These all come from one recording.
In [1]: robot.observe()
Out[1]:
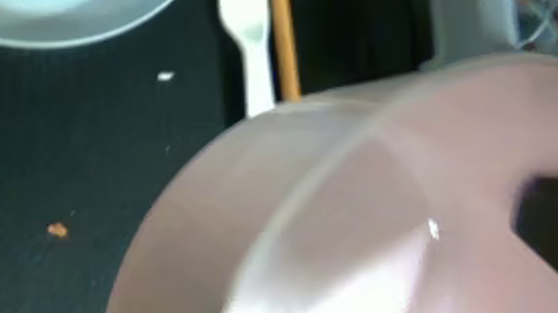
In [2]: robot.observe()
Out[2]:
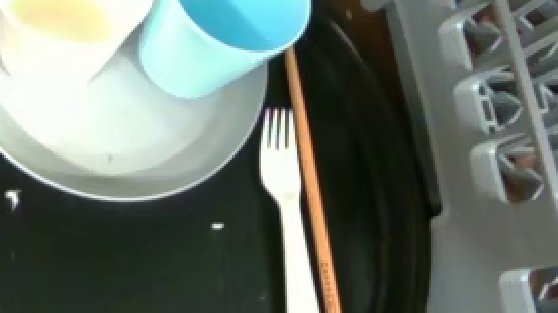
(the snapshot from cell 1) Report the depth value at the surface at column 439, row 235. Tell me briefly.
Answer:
Around 17.7 centimetres.
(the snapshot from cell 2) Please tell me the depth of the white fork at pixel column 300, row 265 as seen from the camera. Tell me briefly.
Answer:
Looks like 38.6 centimetres.
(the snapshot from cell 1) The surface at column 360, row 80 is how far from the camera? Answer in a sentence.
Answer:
It's roughly 35.0 centimetres from the lens.
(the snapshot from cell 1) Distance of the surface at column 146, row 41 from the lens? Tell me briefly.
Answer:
Looks like 28.7 centimetres.
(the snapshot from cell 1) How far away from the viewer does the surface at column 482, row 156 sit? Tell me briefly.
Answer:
Roughly 15.7 centimetres.
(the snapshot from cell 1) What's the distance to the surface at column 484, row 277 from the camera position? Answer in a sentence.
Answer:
It's about 18.1 centimetres away.
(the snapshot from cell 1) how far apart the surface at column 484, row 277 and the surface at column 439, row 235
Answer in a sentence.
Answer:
It's about 1.6 centimetres.
